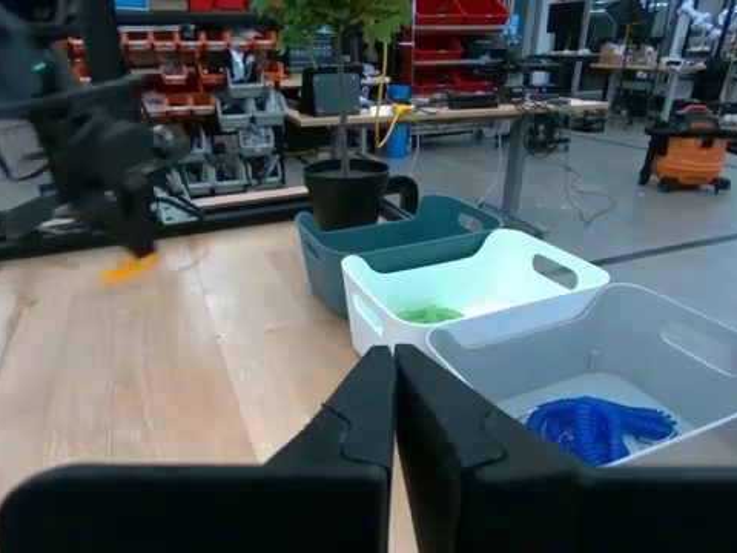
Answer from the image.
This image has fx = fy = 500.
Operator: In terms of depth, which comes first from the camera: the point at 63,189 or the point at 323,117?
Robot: point at 63,189
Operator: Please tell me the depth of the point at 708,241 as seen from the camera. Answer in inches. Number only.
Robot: 114.9
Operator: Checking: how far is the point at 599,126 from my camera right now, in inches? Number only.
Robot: 220.7
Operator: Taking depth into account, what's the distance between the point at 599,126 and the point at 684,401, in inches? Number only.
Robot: 235.6
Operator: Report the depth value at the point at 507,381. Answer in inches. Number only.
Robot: 15.0
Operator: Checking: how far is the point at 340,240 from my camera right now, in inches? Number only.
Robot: 23.0
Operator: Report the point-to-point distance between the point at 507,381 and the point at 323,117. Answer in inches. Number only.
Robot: 82.9
